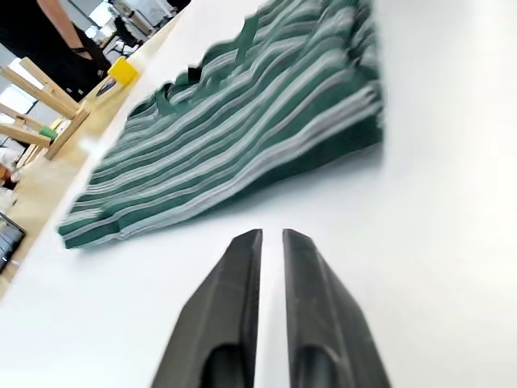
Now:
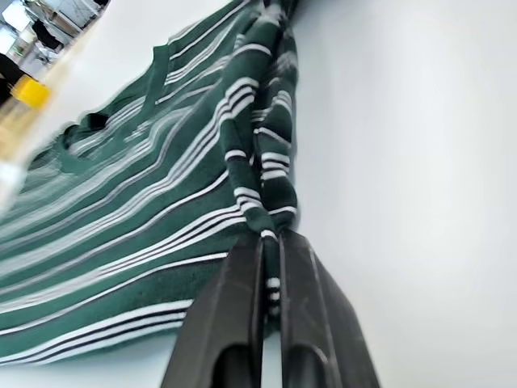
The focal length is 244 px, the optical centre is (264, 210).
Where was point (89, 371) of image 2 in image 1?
[189, 238]
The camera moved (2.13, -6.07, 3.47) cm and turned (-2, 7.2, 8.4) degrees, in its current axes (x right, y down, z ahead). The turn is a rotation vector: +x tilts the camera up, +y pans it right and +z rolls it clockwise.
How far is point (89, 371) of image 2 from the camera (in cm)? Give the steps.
In image 1: (189, 238)
Lens distortion: small
With the camera's turn undone = (189, 238) rotated by (2, -7.2, -8.4) degrees = (159, 244)
Disparity in y = 244 - 371 = -127 px
Pixels from centre = 244 - 210 = 34 px
Depth = (focal length * move down - pixels from centre * move ahead) / disparity = (244 * (-6.07) - 34 * 3.47) / (-127) = (-1481.08 - 117.98) / (-127) = -1599.06 / (-127) = 12.6 cm
